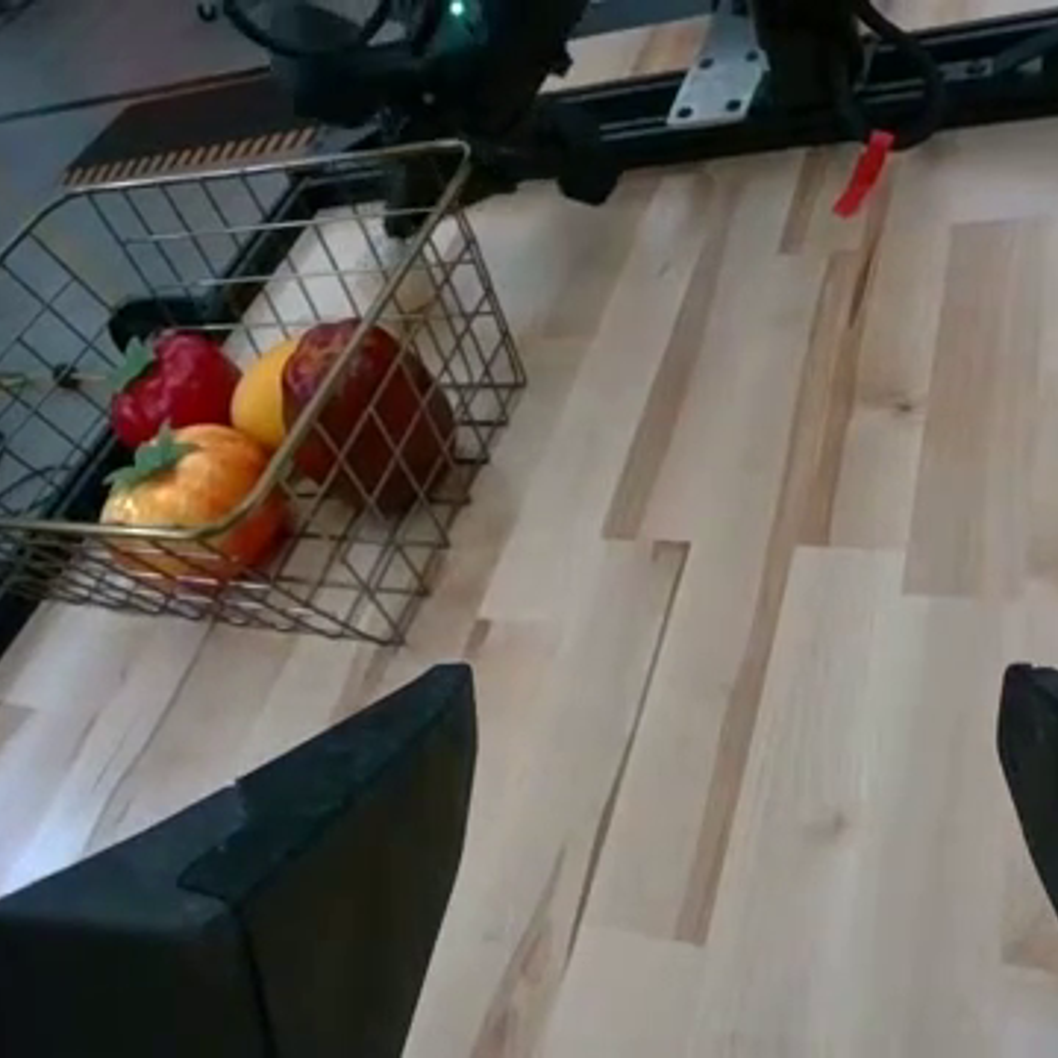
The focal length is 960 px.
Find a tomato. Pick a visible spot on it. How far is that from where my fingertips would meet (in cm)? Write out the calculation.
Where the fingertips would meet: pixel (743, 704), depth ~ 11.0 cm
Tomato: pixel (180, 377), depth ~ 49.3 cm
Forward = object depth - fingertip depth = 49.3 - 11.0 = 38.3 cm
Right of the fingertips ~ -25.7 cm
Down from the fingertips ~ -10.2 cm
Straight-line distance = sqrt(forward**2 + right**2 + down**2) = sqrt(38.3**2 + (-25.7)**2 + (-10.2)**2) = 47.2 cm
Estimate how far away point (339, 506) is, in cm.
48.0
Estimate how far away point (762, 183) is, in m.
0.54
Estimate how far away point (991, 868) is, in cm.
28.5
